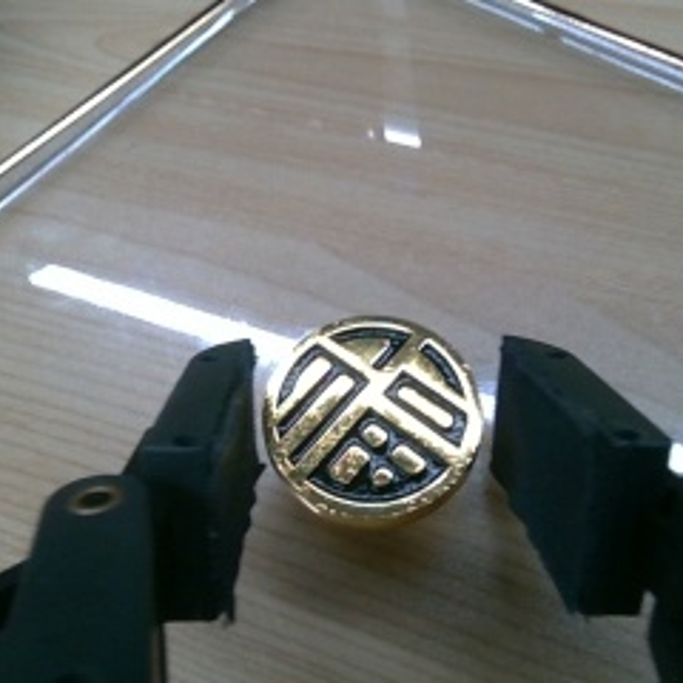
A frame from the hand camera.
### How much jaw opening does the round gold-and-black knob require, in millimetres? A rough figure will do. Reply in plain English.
From the image, the width of the round gold-and-black knob is estimated at 28 millimeters.

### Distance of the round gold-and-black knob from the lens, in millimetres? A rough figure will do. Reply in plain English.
Along the camera's viewing axis, the round gold-and-black knob is 83 millimeters out.

